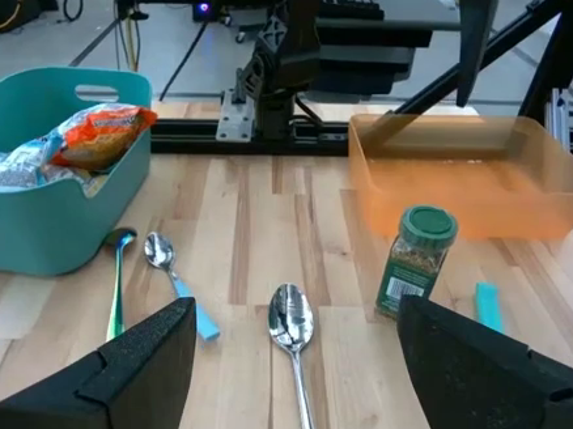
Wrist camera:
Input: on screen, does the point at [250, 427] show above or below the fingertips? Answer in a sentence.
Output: In the image, the point at [250, 427] is below the fingertips.
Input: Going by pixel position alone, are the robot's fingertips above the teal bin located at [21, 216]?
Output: No.
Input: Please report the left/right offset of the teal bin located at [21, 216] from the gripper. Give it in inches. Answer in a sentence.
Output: Measured left/right from the fingertips, the teal bin located at [21, 216] sits 8.5 in left.
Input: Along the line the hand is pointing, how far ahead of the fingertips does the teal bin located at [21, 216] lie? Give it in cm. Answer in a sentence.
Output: Looking down the gripper's axis, the fingertips are behind the teal bin located at [21, 216] by 25.0 cm.
